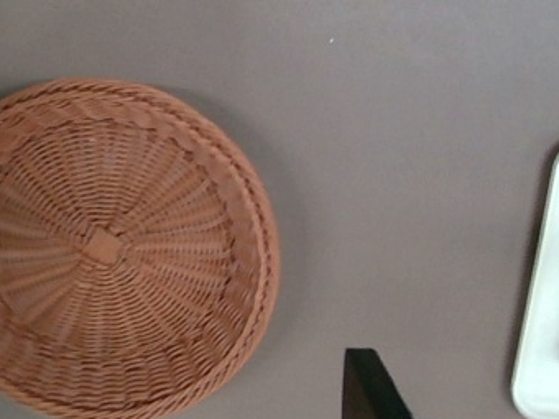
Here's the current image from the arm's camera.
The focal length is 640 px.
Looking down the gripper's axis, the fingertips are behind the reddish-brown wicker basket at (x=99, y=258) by 37.3 cm.
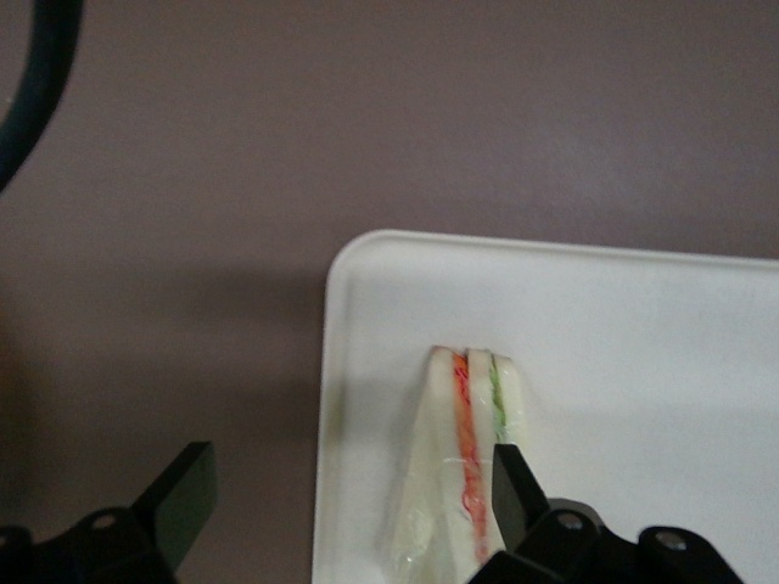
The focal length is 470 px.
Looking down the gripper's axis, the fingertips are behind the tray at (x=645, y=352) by 10.3 cm.
